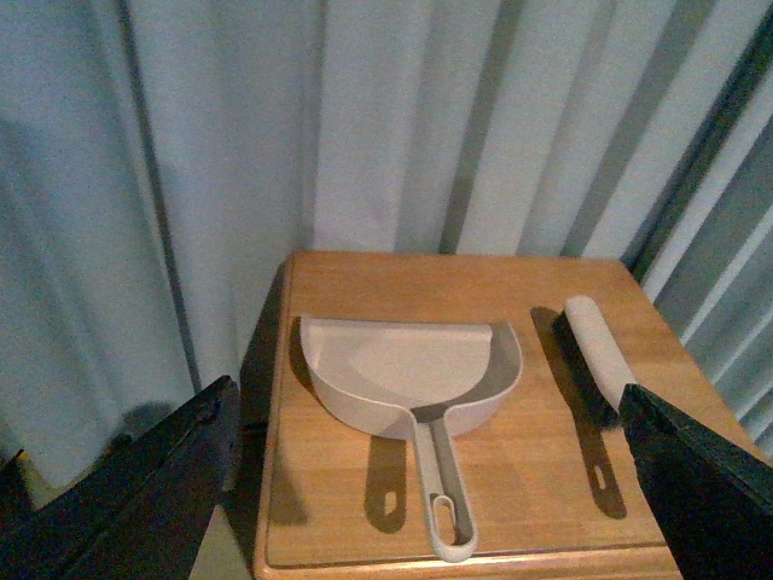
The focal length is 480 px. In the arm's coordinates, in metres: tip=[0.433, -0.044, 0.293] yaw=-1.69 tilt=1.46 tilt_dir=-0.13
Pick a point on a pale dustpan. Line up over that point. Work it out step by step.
Pale dustpan: at (405, 376)
Going straight down, the gripper lands: below the picture
Error right in the picture: about 0.040 m
Error up in the picture: about 0.294 m
Picture right, in the arm's axes = (cos(yaw), sin(yaw)) = (cos(-1.69), sin(-1.69)) = (-0.119, -0.993)
Picture up, in the arm's axes = (-sin(yaw), cos(yaw)) = (0.993, -0.119)
Move = error right * picture right + error up * picture up = 0.040 * (-0.119, -0.993) + 0.294 * (0.993, -0.119) = (0.287, -0.075) m
Target = tip + move = (0.433, -0.044) + (0.287, -0.075) = (0.720, -0.119) m
Distance to move = sqrt(0.287^2 + (-0.075)^2) = 0.297 m
Lined up already (within 0.02 m)? 0.297 >= 0.02, so no
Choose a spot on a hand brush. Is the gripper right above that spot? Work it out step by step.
Hand brush: at (598, 344)
Going straight down, the gripper lands: below the picture
Error right in the picture: about 0.227 m
Error up in the picture: about 0.291 m
Picture right, in the arm's axes = (cos(yaw), sin(yaw)) = (cos(-1.69), sin(-1.69)) = (-0.119, -0.993)
Picture up, in the arm's axes = (-sin(yaw), cos(yaw)) = (0.993, -0.119)
Move = error right * picture right + error up * picture up = 0.227 * (-0.119, -0.993) + 0.291 * (0.993, -0.119) = (0.262, -0.260) m
Target = tip + move = (0.433, -0.044) + (0.262, -0.260) = (0.695, -0.304) m
Distance to move = sqrt(0.262^2 + (-0.260)^2) = 0.369 m
Lined up (within 0.02 m)? 0.369 >= 0.02, so no
